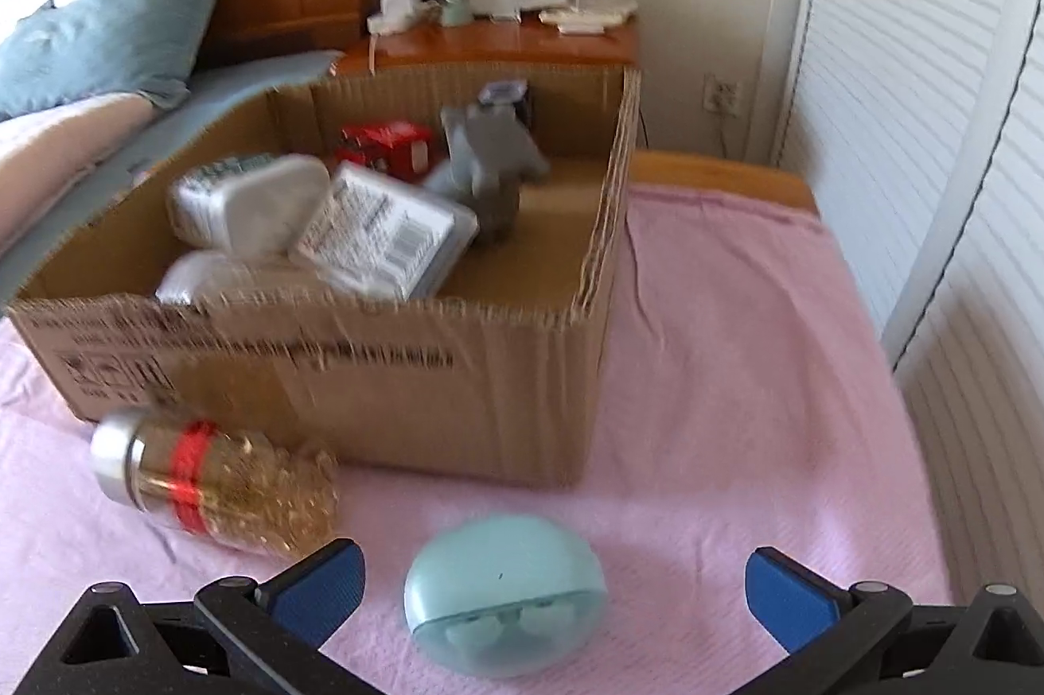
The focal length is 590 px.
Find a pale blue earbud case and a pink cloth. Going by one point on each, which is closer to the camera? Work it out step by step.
Pale blue earbud case: at (504, 595), depth ≈ 15.8 cm
Pink cloth: at (751, 413), depth ≈ 22.7 cm
Comparison: 15.8 < 22.7
Answer: pale blue earbud case
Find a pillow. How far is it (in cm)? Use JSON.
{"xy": [132, 36], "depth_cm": 65.5}
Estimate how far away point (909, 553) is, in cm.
18.0
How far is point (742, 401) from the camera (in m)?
0.230
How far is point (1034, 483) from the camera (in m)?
0.314
